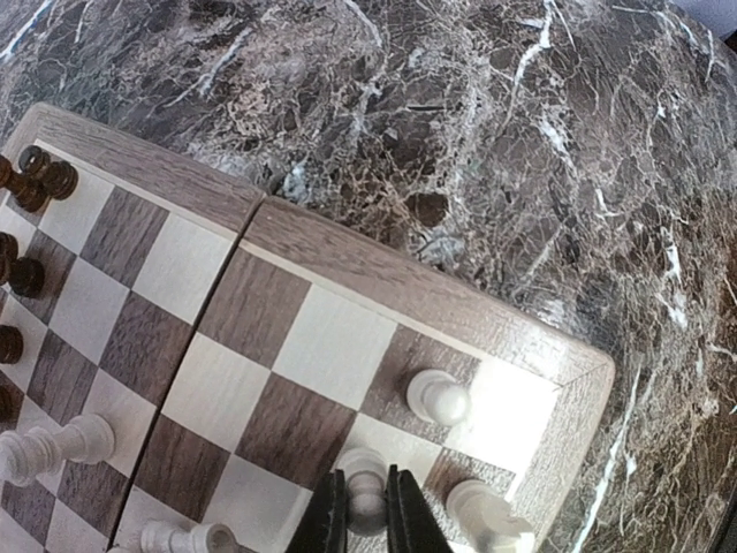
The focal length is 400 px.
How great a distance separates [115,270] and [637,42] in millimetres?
322

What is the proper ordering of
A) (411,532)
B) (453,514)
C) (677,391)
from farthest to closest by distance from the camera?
(677,391)
(453,514)
(411,532)

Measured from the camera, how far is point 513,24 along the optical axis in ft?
0.59

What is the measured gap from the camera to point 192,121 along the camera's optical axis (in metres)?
0.16

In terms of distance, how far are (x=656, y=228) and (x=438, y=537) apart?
0.18 meters

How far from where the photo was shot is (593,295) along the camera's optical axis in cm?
15.4

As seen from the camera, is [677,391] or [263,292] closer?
[263,292]

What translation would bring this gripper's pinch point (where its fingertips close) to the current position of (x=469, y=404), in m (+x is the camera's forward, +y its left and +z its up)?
(0.002, -0.026, 0.022)

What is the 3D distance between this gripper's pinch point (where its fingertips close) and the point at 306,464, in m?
0.03

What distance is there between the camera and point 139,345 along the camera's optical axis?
11.9 cm

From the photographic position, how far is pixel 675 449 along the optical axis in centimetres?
14.1

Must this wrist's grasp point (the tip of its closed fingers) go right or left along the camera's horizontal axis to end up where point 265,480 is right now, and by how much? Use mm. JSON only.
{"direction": "left", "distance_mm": 32}

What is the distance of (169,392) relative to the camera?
11.7cm

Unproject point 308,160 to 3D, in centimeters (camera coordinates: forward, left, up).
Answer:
(16.0, 2.1, 4.9)

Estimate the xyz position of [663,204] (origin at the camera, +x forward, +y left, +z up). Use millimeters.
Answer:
(164, -162, 39)

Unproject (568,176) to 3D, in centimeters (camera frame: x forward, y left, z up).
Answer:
(16.4, -9.8, 4.8)

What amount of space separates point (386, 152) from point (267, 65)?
0.07 meters

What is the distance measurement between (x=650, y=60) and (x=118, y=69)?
32.6 centimetres

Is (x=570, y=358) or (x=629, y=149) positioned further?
(x=629, y=149)

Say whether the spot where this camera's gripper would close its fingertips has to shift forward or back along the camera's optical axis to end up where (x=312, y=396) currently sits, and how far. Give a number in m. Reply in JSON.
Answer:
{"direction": "forward", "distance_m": 0.026}

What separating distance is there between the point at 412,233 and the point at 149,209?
10.1cm

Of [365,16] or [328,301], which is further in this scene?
[365,16]

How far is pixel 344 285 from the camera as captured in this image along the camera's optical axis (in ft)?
0.41

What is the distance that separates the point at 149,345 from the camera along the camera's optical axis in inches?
4.69

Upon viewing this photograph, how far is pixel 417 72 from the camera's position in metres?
0.17

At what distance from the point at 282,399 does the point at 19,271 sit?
11.0 centimetres

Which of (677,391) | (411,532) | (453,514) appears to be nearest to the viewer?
(411,532)
